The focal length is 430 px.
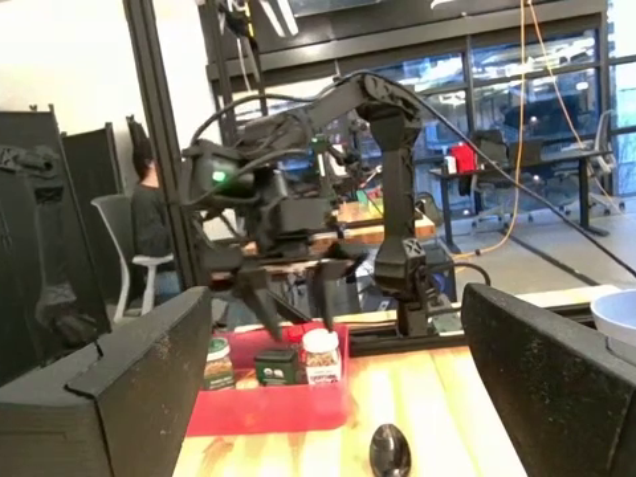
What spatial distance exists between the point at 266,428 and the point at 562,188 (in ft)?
15.835

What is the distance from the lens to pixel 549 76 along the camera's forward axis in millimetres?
4357

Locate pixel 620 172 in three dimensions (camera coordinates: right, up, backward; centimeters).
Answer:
(313.2, 68.0, -452.1)

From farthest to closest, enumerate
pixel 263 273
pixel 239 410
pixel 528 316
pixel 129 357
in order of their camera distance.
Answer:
pixel 239 410 > pixel 263 273 > pixel 528 316 > pixel 129 357

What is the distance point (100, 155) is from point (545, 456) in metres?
3.887

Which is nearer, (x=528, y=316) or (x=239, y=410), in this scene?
(x=528, y=316)

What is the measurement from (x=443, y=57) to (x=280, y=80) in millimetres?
1652

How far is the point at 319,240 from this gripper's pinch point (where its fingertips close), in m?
0.380

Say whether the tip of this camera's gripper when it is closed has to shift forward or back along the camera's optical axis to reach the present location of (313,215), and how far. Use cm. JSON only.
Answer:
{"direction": "forward", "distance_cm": 32.8}

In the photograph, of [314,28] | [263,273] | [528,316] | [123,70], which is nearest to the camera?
[528,316]

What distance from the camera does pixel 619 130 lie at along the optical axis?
444.3 cm

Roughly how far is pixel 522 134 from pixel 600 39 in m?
1.234

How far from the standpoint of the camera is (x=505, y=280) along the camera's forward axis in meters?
3.332

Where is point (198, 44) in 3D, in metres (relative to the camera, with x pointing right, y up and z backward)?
(-1.064, 1.718, -3.773)

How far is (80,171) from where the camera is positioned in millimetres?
3434

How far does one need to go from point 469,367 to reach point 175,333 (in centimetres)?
63.7

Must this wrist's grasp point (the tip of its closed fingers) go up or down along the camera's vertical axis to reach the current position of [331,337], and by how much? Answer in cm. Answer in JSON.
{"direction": "down", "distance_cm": 11.0}

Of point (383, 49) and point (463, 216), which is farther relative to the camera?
point (463, 216)

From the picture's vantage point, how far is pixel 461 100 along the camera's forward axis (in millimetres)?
4417

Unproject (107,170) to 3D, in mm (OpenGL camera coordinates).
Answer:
(-1707, 554, -3449)

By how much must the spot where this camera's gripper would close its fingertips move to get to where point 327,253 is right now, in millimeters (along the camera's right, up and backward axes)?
(3, 1, -387)

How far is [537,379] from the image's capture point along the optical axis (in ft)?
0.278

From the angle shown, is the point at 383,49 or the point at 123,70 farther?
the point at 383,49

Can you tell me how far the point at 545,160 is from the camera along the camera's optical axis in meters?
4.405

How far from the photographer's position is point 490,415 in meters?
0.527

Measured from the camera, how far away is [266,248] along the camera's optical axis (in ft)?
1.519

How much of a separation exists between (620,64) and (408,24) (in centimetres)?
216.9
